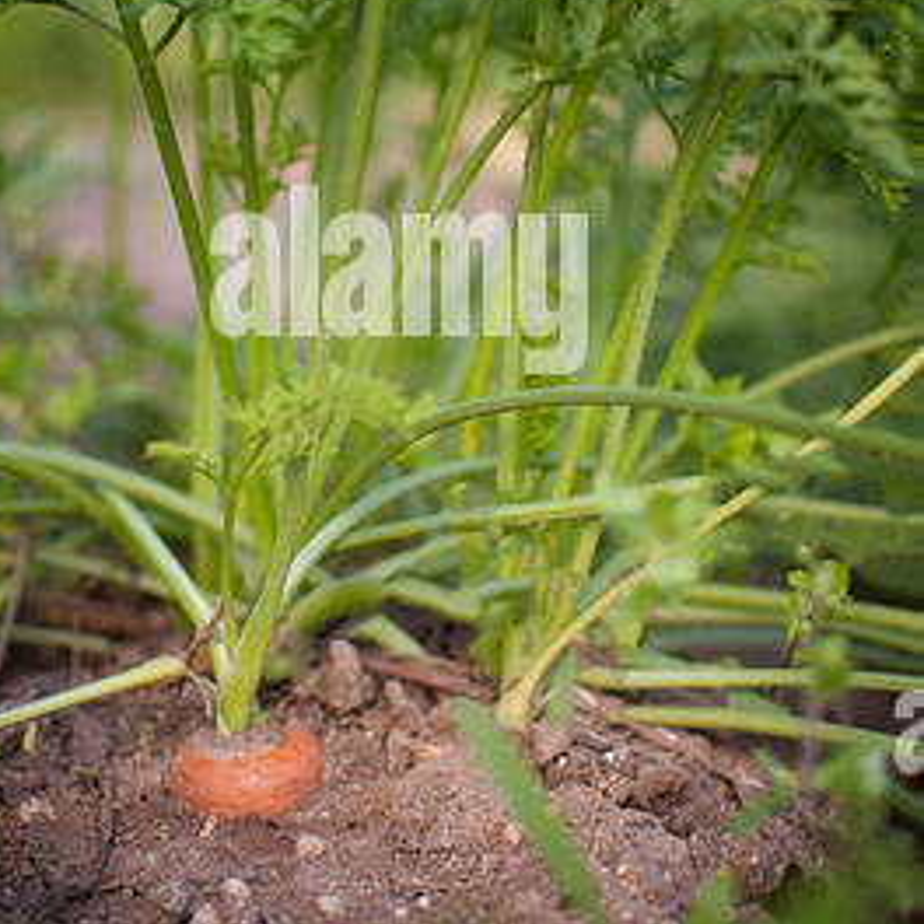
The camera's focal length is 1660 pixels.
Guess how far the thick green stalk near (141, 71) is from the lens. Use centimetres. 36.5 cm
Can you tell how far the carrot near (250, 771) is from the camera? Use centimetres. 38.1 cm
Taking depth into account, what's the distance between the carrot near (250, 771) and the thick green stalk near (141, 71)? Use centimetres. 16.1 cm
